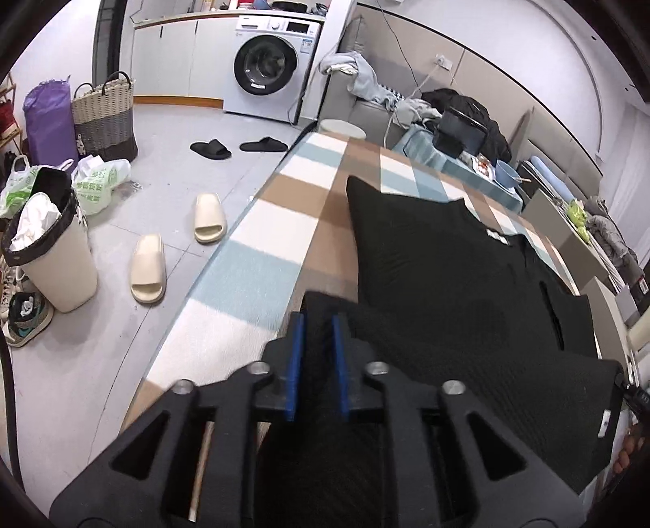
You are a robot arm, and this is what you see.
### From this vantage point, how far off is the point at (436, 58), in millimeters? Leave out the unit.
1762

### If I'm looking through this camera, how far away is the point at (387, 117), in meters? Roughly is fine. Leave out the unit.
1.60

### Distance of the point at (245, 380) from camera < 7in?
Yes.

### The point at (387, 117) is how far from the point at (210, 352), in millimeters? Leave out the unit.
1904

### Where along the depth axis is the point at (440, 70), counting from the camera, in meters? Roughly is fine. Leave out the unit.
1.85

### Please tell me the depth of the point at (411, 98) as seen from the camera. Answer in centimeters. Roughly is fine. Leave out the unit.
189

